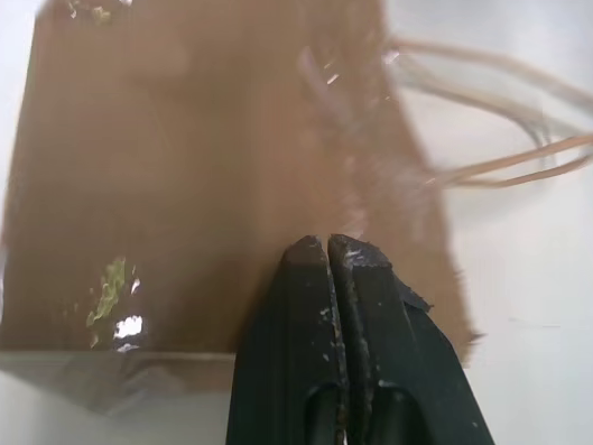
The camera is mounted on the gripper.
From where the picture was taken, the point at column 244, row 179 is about 96 millimeters away.
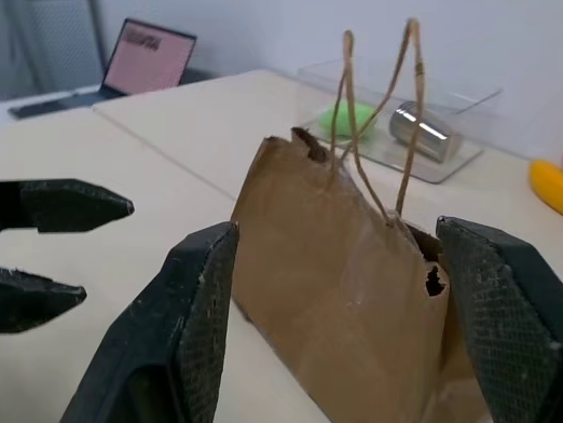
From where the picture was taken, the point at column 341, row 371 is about 258 millimeters away.
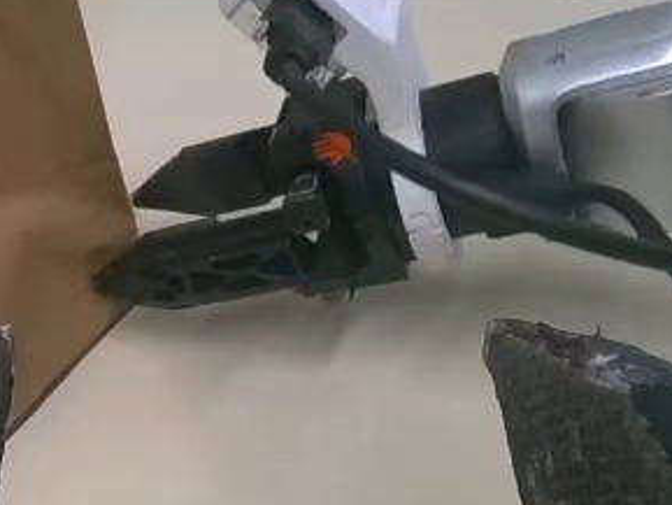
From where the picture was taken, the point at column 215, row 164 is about 328 millimeters away.
